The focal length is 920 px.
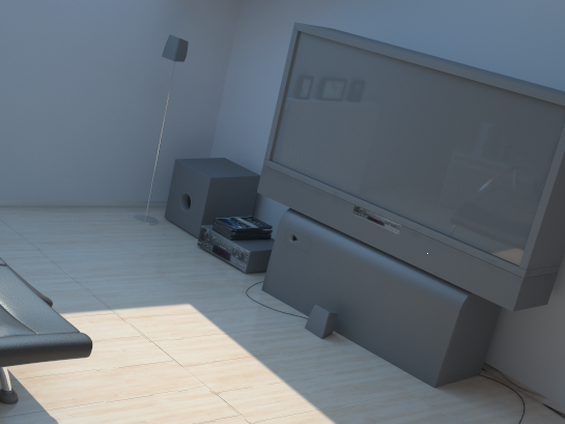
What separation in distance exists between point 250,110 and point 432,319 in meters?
2.30

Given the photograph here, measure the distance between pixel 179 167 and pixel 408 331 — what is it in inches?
83.3

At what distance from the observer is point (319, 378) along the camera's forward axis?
4.15 meters

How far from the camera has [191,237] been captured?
5.76 meters

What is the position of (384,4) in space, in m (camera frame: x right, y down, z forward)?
(0.56, -1.15, 5.22)

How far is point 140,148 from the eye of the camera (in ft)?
19.8

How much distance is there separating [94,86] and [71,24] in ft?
1.36

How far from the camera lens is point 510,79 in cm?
424

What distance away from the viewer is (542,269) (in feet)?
13.6

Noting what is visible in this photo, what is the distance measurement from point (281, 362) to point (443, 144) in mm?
1264

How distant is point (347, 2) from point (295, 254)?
1.55 m

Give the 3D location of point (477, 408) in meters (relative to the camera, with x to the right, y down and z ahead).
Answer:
(0.90, 0.91, 4.22)

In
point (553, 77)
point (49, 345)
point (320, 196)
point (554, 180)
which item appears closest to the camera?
point (49, 345)

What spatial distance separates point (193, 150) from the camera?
6.31 meters

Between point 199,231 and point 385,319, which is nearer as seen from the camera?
point 385,319

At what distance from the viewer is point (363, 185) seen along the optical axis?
468 cm

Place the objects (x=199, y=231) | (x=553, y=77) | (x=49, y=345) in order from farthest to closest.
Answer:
(x=199, y=231) > (x=553, y=77) > (x=49, y=345)

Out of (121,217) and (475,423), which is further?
(121,217)

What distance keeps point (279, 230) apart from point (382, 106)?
0.92 m

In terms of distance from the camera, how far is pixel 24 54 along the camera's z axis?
530 centimetres

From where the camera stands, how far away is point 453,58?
486cm

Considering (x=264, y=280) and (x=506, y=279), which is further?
(x=264, y=280)

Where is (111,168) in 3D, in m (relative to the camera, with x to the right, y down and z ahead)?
(-1.11, -0.28, 5.93)
